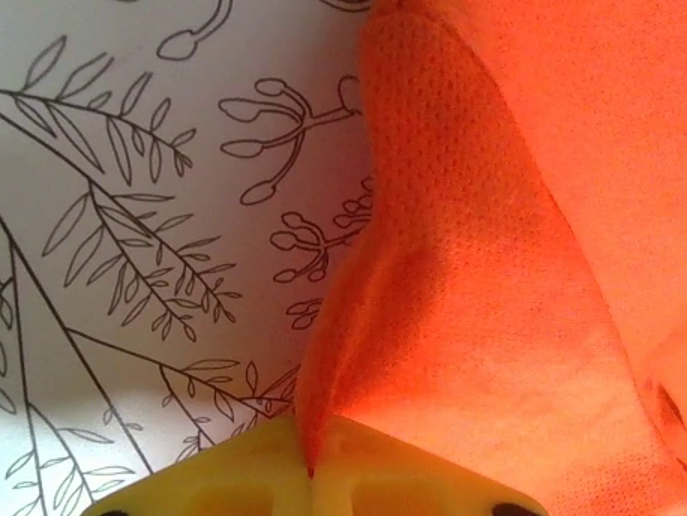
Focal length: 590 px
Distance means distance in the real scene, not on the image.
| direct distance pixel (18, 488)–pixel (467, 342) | 78 mm |
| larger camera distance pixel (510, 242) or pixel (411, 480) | pixel (510, 242) |
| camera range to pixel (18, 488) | 89 mm |
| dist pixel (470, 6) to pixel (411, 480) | 64 mm |
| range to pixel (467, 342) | 107 mm |
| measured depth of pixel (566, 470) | 149 mm |
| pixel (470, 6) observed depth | 82 mm |
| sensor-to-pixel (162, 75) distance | 68 mm |
